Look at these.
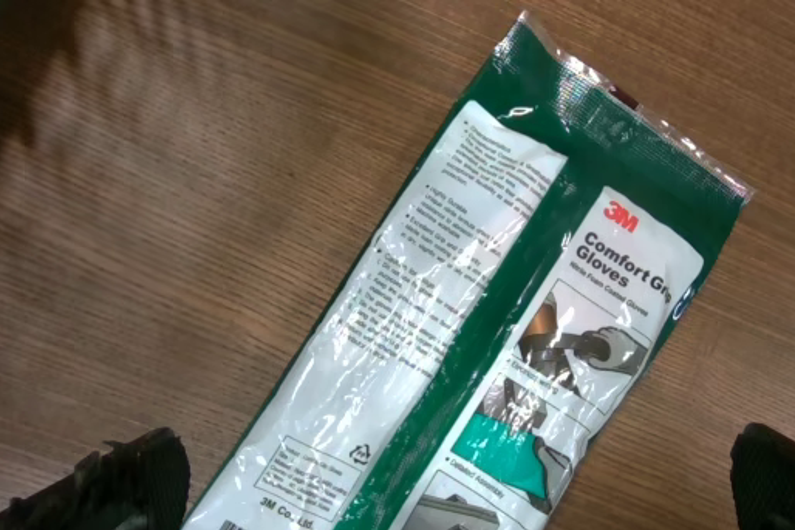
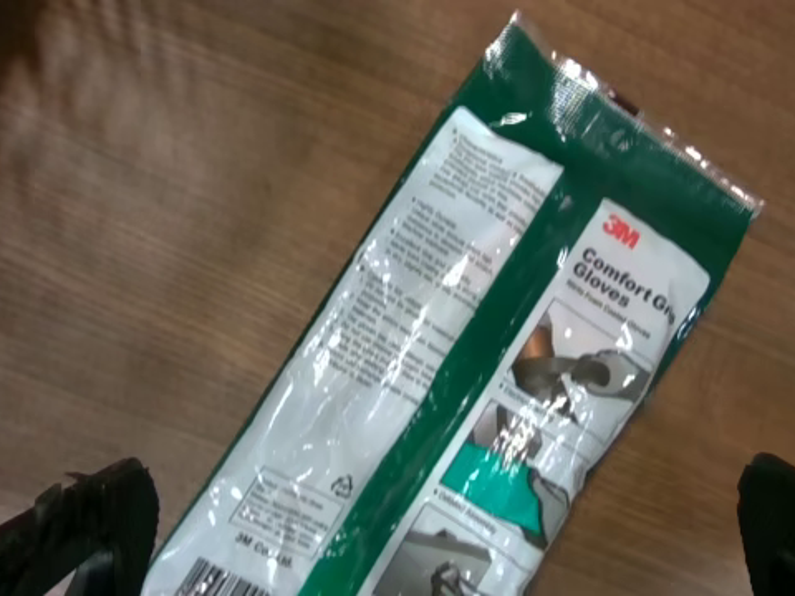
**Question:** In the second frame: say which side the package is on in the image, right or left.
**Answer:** Right

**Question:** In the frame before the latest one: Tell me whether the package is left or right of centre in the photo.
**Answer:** Right

